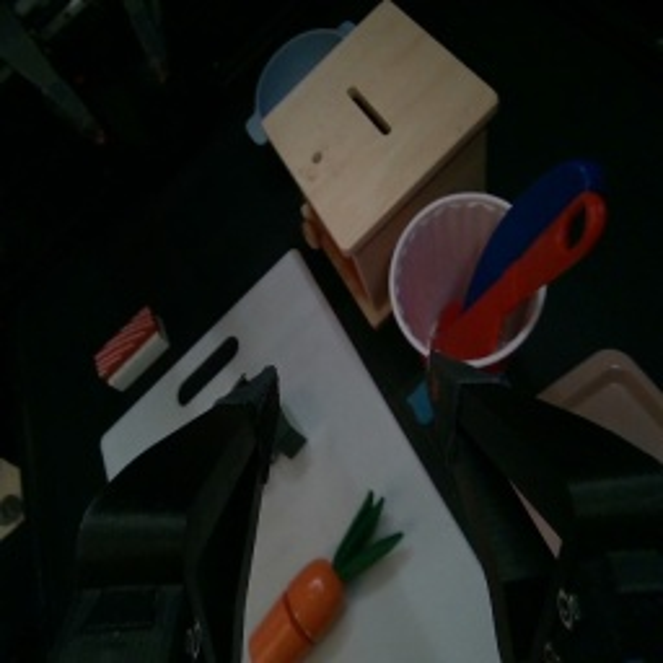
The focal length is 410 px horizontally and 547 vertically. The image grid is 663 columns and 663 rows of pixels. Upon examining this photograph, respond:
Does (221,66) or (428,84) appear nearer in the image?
(428,84)

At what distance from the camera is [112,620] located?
67 mm

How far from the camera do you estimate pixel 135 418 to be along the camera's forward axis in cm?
44.5

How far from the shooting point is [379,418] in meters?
0.360

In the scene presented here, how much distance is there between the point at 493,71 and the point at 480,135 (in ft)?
0.630

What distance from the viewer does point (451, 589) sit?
0.298 m

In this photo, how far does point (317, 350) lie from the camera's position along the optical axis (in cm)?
40.2

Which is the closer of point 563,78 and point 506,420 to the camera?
point 506,420

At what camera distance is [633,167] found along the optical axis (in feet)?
1.206

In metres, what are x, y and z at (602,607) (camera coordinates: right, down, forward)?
(0.043, 0.034, 0.065)

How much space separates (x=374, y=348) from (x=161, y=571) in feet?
1.059

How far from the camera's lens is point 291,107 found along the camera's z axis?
1.189ft

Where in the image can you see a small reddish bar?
[125, 345]

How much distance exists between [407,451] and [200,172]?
1.317 feet

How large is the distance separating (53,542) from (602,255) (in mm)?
579

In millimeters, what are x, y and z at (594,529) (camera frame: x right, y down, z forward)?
(45, 26, 70)

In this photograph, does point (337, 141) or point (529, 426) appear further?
point (337, 141)

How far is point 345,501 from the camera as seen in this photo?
13.55 inches
